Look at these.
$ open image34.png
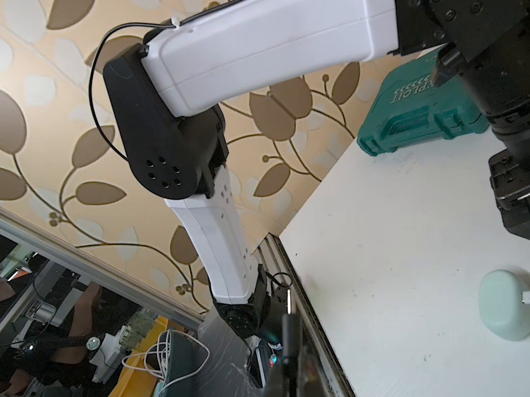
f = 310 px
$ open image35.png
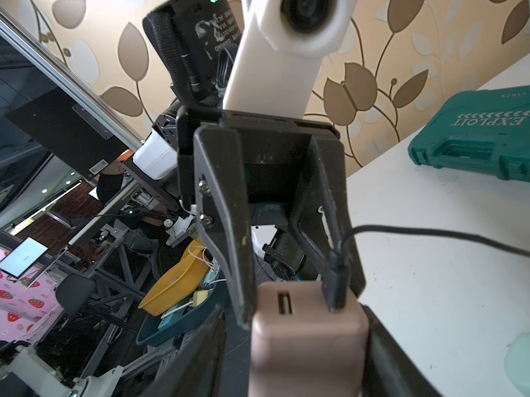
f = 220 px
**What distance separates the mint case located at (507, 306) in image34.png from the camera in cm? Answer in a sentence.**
The distance from the camera to the mint case located at (507, 306) in image34.png is 26.8 centimeters.

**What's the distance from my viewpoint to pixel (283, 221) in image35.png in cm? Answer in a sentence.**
From where the picture was taken, pixel (283, 221) in image35.png is about 16.2 centimeters away.

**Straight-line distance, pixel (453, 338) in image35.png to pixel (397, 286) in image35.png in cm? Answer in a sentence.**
Pixel (397, 286) in image35.png lies at a distance from pixel (453, 338) in image35.png of about 9.8 centimeters.

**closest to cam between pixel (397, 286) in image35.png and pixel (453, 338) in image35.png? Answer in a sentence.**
Of pixel (397, 286) in image35.png and pixel (453, 338) in image35.png, the one in front from the camera's view is pixel (453, 338) in image35.png.

